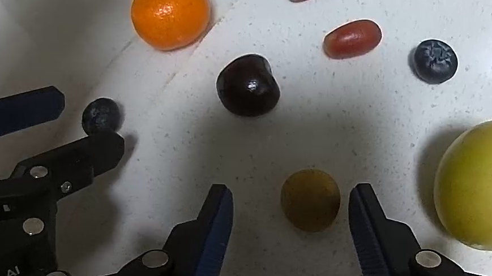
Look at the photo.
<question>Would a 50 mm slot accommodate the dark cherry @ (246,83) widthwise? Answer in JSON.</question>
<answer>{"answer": true}</answer>
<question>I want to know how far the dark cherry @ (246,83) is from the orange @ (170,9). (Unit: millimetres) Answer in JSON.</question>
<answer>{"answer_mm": 62}</answer>
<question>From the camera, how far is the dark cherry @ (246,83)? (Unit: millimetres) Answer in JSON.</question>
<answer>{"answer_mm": 148}</answer>
